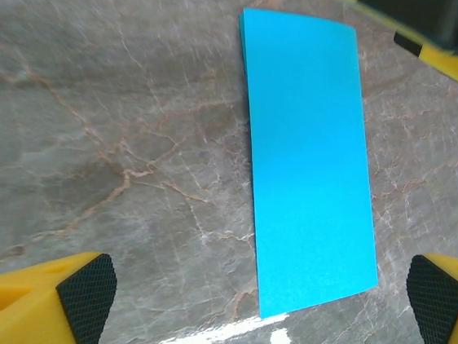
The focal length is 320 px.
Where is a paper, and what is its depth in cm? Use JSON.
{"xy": [312, 196], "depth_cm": 21.5}
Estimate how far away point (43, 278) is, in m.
0.073
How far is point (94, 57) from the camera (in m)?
0.163
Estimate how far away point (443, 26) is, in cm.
9.8
